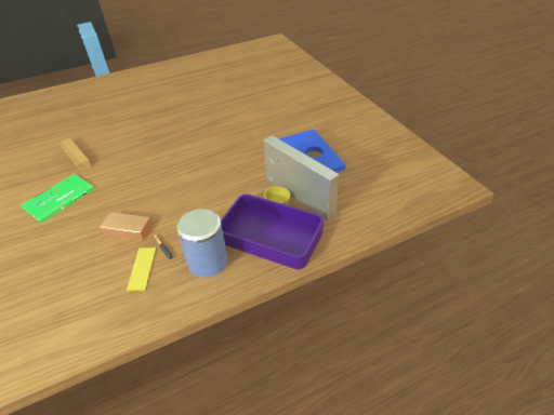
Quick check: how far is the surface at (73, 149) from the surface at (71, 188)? 14 centimeters
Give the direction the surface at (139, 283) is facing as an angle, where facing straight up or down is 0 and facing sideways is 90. 2°
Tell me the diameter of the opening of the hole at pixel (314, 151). 4 centimeters
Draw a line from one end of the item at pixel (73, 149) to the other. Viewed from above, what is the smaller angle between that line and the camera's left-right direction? 50°
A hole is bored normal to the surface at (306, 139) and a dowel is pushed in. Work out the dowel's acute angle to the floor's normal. 0°
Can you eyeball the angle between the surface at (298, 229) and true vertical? 90°
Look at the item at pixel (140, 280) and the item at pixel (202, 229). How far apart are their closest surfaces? 7 centimeters
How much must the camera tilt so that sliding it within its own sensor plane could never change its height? 46°
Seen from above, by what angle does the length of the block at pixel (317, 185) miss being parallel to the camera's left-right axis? 47°
